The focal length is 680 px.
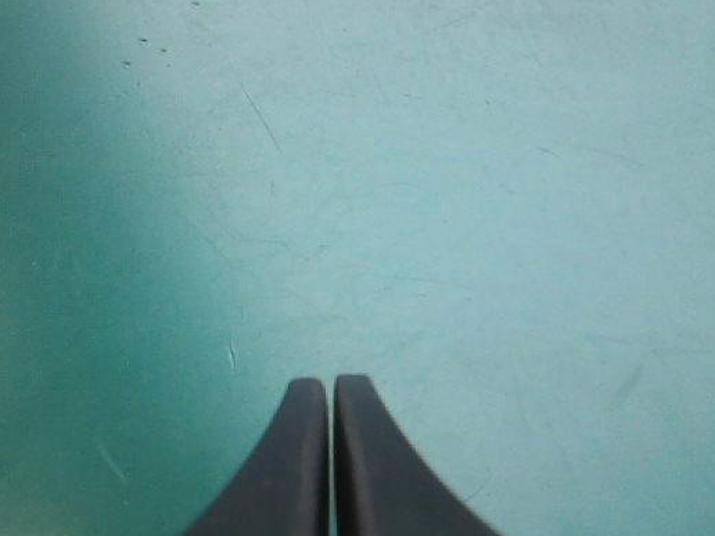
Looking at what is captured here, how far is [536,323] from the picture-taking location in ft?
0.856

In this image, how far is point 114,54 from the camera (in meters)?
0.294

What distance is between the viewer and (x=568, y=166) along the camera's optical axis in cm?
28.5

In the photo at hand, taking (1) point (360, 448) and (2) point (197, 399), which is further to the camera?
(2) point (197, 399)

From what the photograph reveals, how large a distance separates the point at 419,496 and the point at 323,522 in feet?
0.066

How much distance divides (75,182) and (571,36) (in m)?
0.222

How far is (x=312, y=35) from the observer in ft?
0.991

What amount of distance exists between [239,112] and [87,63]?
71mm

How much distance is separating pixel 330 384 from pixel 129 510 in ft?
0.262

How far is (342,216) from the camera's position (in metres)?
0.272

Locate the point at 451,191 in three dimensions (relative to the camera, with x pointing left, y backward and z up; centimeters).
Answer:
(-3.8, -27.8, 3.1)

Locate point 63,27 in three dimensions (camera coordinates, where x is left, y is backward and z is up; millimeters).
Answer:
(131, -298, 107)

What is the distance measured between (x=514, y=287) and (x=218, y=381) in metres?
0.117

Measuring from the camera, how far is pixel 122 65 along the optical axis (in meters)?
0.293

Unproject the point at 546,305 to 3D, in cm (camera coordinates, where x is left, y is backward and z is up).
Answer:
(-7.1, -26.4, -1.4)

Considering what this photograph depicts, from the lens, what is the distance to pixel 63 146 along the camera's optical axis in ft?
0.912

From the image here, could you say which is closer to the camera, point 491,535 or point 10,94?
point 491,535

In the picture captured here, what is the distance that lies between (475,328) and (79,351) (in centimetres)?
14.7

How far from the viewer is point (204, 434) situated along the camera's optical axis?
24.1 centimetres

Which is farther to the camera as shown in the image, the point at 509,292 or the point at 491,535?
the point at 509,292

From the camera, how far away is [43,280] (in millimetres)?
258
